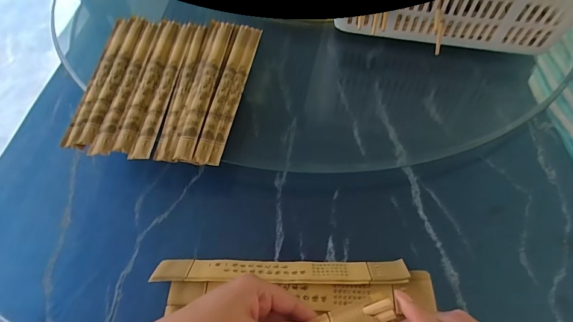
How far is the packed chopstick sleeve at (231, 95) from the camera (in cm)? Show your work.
Endpoints: (253, 27), (203, 164)
True size ≈ 20.0 cm
Apparent size = √((253 − 203)² + (164 − 27)²) = 146 px
Focal length ≈ 350 px
Depth = focal length × true size / apparent size = 350 × 20.0 / 146 = 47.9 cm
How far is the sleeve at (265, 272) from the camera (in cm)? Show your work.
Endpoints: (153, 272), (408, 270)
True size ≈ 26.9 cm
Apparent size = √((408 − 153)² + (272 − 270)²) = 255 px
Depth = focal length × true size / apparent size = 350 × 26.9 / 255 = 36.9 cm
